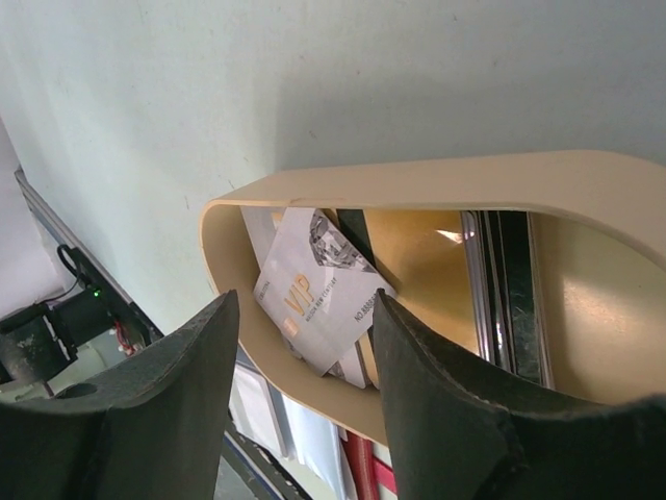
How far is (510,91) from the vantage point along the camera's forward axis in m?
0.125

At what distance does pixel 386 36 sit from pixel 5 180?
77.9 cm

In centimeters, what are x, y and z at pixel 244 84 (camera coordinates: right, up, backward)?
(-4.1, 7.5, -20.2)

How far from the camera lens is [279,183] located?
17.3 centimetres

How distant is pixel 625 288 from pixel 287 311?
0.440 ft

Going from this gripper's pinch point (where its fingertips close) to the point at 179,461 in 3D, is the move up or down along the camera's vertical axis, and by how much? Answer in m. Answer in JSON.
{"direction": "down", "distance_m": 0.020}

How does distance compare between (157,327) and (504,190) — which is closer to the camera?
(504,190)

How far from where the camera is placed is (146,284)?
0.457m

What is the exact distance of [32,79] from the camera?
0.421 meters

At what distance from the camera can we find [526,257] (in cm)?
12.6

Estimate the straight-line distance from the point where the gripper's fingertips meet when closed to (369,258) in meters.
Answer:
0.027

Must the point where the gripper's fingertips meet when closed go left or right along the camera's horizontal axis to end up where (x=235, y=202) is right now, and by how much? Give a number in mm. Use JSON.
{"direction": "left", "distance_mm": 28}

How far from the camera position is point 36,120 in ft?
1.560

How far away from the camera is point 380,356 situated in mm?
131

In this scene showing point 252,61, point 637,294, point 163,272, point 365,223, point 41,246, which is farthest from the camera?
point 41,246

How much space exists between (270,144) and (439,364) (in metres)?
0.149

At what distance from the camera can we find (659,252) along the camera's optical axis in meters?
0.078

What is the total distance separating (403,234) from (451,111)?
0.040 m

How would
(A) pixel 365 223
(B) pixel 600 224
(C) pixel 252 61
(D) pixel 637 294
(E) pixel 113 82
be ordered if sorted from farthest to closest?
1. (E) pixel 113 82
2. (C) pixel 252 61
3. (A) pixel 365 223
4. (D) pixel 637 294
5. (B) pixel 600 224

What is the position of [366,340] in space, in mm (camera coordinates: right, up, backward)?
(13, -36, -179)

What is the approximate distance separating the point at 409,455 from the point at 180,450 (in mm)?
47

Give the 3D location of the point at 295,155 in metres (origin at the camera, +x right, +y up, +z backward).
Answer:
(-0.017, 0.042, -0.200)

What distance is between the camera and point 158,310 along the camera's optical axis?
46.6 cm

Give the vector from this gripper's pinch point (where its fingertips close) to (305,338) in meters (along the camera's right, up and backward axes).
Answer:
(-0.004, -0.024, -0.059)

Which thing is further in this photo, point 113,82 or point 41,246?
point 41,246

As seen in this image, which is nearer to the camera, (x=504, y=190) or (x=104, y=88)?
(x=504, y=190)

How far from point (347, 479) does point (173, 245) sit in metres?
0.214
